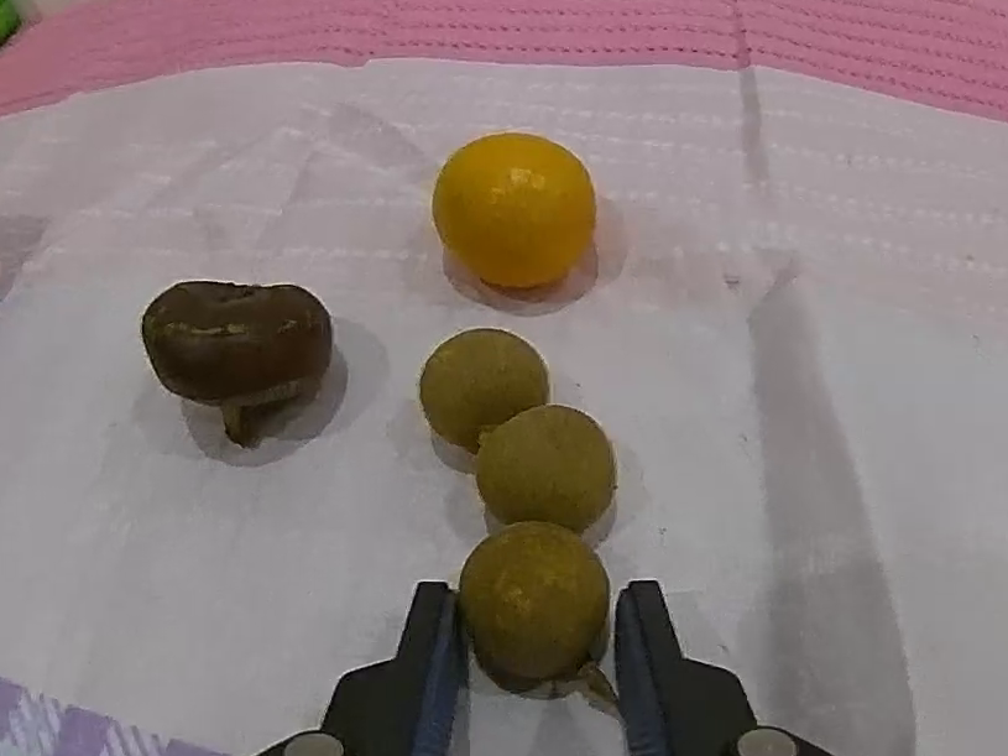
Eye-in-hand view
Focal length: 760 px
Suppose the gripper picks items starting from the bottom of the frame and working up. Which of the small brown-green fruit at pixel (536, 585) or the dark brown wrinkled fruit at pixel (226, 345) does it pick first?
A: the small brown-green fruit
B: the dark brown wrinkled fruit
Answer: A
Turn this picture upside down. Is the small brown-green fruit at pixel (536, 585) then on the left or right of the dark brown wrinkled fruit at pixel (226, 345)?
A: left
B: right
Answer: A
